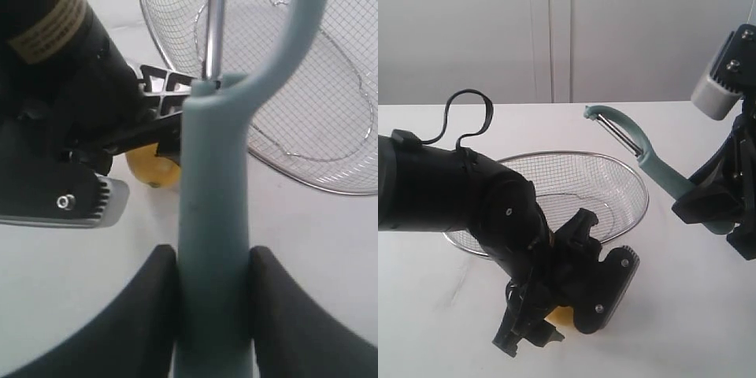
Judging by depth only, is the pale teal peeler at 212,236 nearer to the viewer than the spot at pixel 132,334? -> No
How much distance separates the camera from the spot at pixel 9,16 in inches? -> About 5.4 inches
Check: the spot at pixel 234,267 nearer than 2.5 inches to camera? -> No
Is the camera more than 4 inches away from the spot at pixel 59,101? -> Yes
Give the range difference of the spot at pixel 65,285 relative to the spot at pixel 208,122. [inches] -> About 8.7 inches
Compute the depth of the spot at pixel 163,259 in camera coordinates. [inches] -> About 4.2 inches
